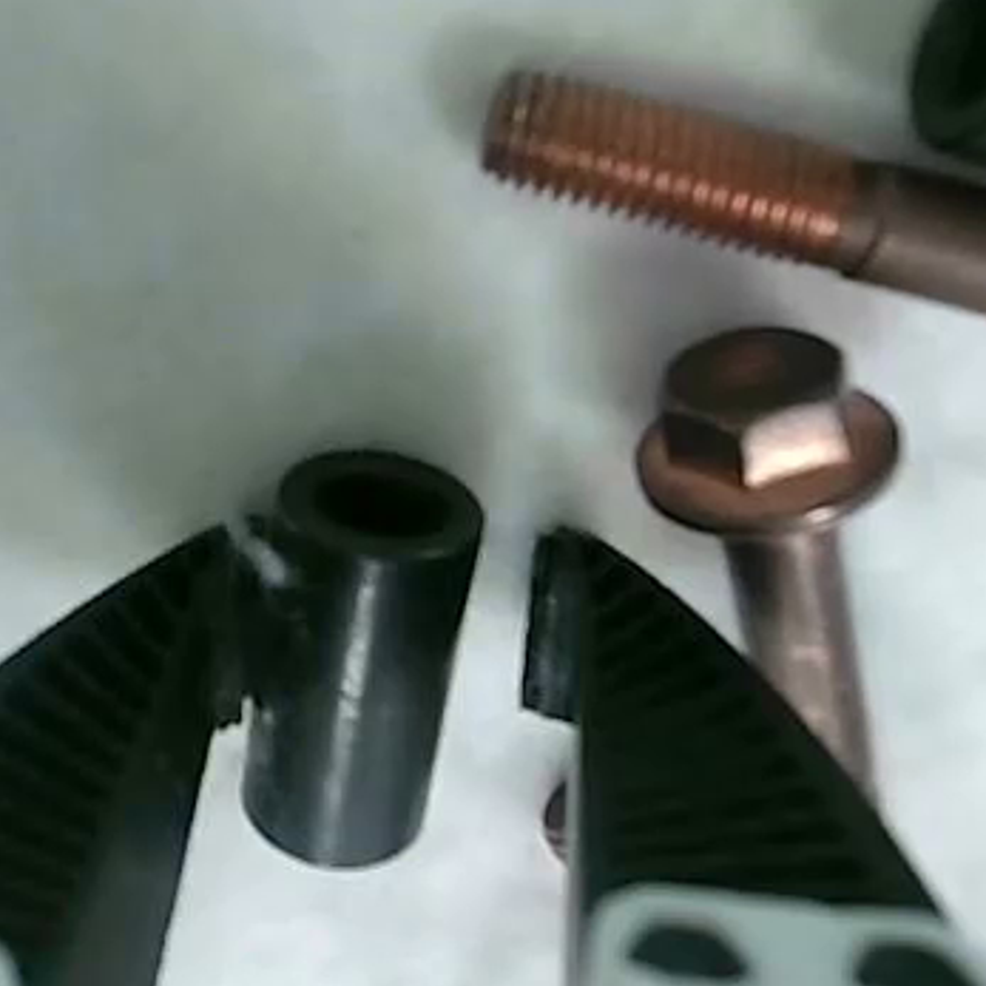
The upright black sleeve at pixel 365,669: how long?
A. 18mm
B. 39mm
B.
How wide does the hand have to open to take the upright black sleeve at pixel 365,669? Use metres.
0.018m
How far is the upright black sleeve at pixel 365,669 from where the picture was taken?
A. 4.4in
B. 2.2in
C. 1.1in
A.
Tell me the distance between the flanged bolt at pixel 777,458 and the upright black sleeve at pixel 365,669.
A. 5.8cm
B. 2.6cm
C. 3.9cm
C.
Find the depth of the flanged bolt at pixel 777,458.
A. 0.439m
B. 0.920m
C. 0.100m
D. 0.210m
C.
